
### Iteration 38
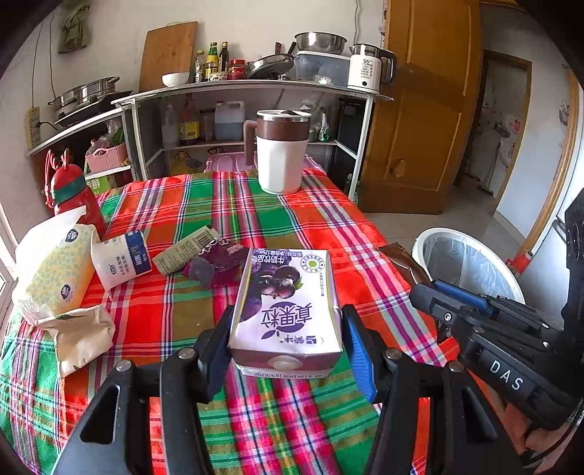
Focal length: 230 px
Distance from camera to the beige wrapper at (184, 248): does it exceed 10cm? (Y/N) Y.

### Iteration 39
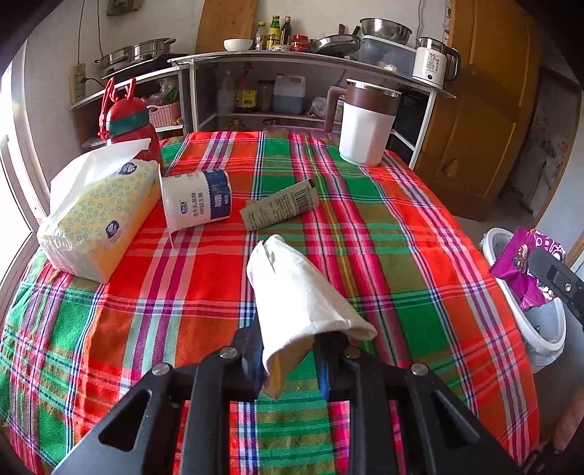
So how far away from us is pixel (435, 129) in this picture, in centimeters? 84

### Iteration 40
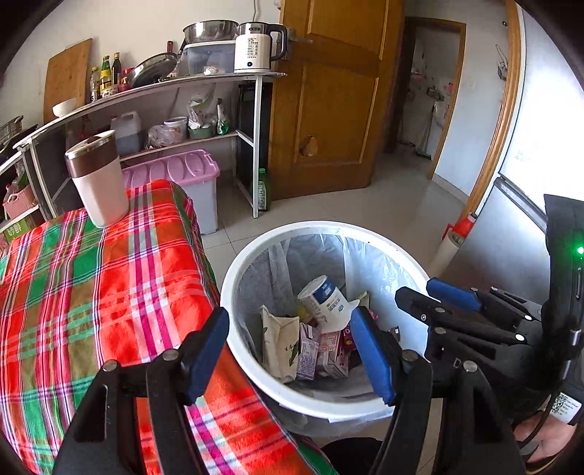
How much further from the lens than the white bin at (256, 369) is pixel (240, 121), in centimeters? 88
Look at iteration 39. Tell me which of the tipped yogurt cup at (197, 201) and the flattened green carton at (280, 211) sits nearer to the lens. tipped yogurt cup
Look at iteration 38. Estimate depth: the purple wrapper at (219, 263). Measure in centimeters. 19
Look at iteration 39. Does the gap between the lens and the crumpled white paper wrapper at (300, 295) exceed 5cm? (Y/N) Y.
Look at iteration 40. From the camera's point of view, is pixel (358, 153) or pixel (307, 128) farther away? pixel (358, 153)
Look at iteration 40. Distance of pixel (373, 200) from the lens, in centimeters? 143
